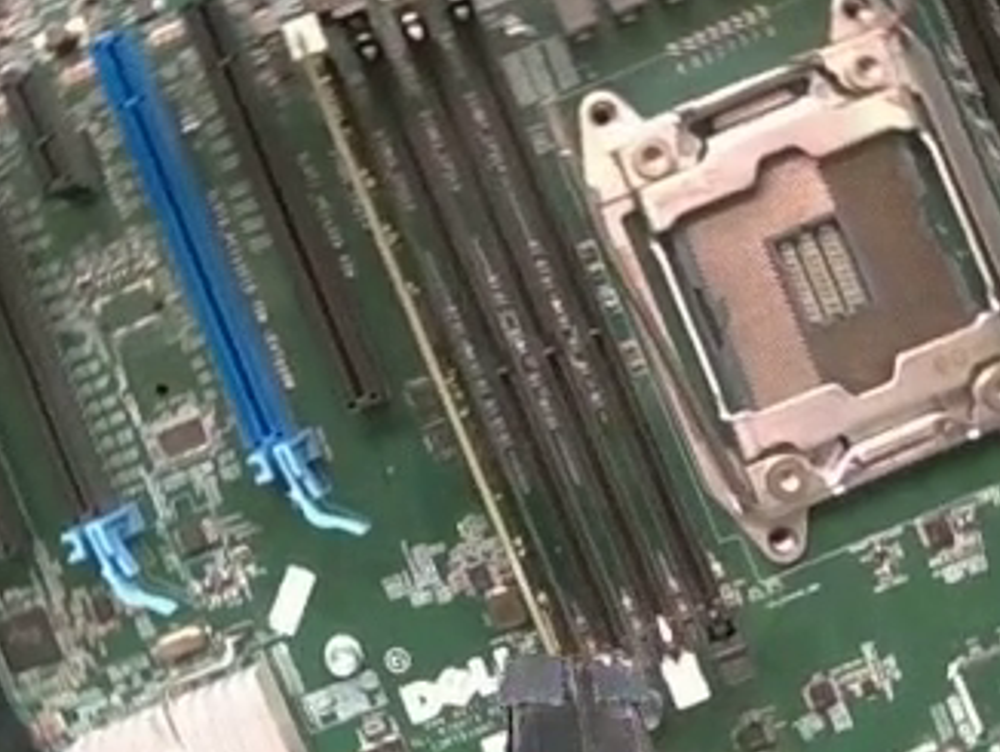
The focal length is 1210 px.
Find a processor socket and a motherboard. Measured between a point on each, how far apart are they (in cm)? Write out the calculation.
Processor socket: at (811, 240), depth ≈ 24.7 cm
Motherboard: at (618, 179), depth ≈ 24.9 cm
Difference across the image ≈ 4.1 cm
Depth difference = 24.9 - 24.7 = 0.2 cm
Straight-line distance = √(difference across the image² + depth difference²) = √(4.1² + 0.2²) = 4.1 cm
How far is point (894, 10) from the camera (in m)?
0.247
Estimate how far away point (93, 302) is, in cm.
25.6
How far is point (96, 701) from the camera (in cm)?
25.5
